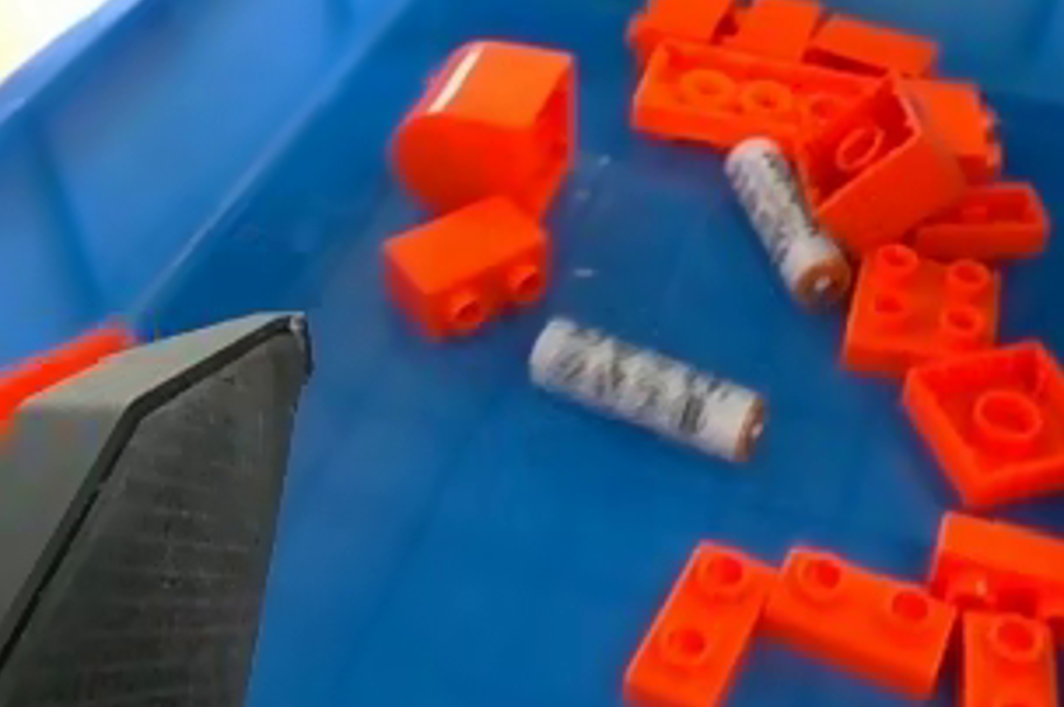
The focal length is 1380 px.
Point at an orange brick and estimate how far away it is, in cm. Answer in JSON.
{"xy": [848, 617], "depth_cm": 22.8}
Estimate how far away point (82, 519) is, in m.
0.067
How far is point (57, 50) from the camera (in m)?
0.252
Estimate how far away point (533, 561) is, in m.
0.244
